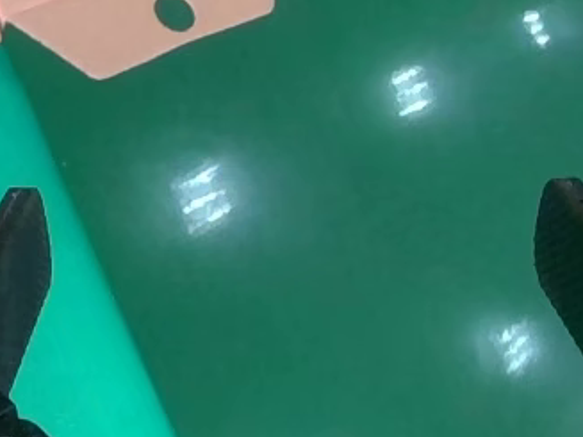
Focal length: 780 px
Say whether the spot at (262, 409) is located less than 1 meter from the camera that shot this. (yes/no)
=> Yes
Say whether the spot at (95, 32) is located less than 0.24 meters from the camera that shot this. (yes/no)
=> No
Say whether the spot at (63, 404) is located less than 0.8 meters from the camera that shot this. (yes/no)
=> Yes
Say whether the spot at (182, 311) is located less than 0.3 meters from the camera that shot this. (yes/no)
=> No
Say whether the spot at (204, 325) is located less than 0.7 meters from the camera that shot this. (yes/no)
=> Yes
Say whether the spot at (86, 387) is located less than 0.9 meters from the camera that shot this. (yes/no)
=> Yes
